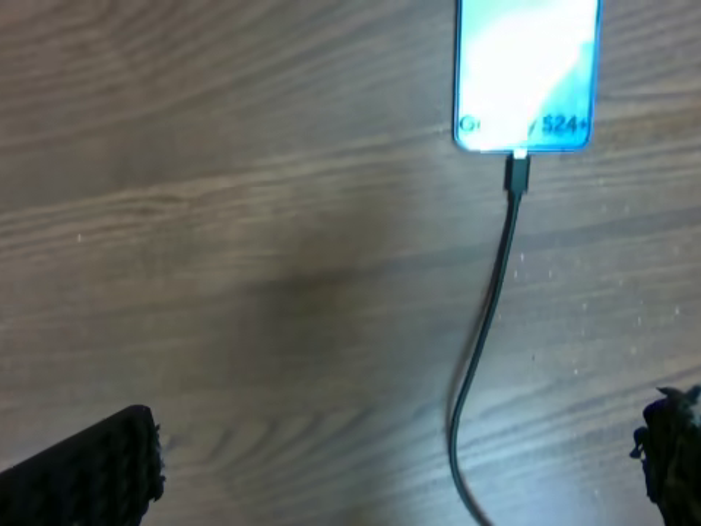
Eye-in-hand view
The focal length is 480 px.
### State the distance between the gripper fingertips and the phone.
About 23.7cm

